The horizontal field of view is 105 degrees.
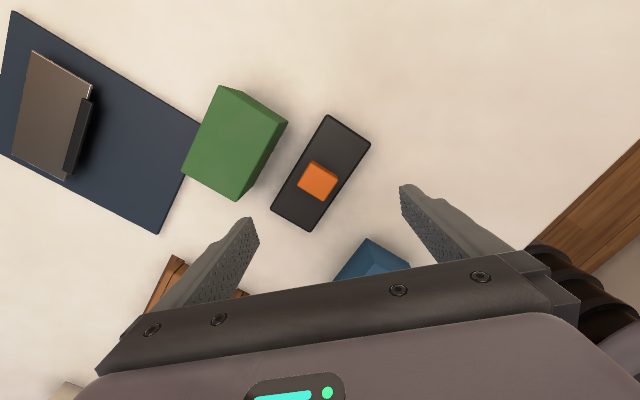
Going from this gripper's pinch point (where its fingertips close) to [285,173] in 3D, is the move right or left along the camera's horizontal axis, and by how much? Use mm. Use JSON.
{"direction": "left", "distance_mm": 46}

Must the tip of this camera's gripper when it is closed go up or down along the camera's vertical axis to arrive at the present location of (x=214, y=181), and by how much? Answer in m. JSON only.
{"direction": "up", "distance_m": 0.030}

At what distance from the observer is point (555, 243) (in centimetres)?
112.8

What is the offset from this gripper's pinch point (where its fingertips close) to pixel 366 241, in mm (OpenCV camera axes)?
(54, 40, 124)

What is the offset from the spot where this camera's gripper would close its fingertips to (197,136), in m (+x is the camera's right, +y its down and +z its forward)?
(-0.116, -0.070, 0.038)

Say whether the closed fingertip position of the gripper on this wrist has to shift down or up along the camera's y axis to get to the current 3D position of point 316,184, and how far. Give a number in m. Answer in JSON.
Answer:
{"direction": "up", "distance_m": 0.029}

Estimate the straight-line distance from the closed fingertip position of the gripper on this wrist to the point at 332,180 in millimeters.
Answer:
83

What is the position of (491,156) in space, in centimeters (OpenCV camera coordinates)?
(19.6, -5.0, 28.0)

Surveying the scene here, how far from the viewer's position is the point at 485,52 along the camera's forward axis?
0.25 metres

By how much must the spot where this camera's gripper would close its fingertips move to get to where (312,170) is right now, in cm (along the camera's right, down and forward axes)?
(-1.2, -4.3, 7.2)

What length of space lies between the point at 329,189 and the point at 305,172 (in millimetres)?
31

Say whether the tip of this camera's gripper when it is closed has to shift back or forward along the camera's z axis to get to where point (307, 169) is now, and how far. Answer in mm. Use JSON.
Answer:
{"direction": "forward", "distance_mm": 72}

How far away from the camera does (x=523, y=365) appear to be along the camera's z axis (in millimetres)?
41

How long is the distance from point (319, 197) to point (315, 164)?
0.04m

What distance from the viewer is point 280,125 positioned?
0.749 feet

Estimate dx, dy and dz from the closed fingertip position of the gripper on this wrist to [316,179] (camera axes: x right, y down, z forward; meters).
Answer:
(-0.008, -0.034, 0.075)

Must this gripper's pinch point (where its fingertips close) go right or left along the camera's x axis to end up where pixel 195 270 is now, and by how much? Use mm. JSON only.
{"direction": "left", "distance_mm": 67}

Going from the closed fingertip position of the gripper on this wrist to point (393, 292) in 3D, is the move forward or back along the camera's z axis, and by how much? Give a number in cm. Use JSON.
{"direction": "back", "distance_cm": 12.1}

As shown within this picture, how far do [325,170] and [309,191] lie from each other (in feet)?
0.09

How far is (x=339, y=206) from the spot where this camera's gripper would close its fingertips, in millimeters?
121
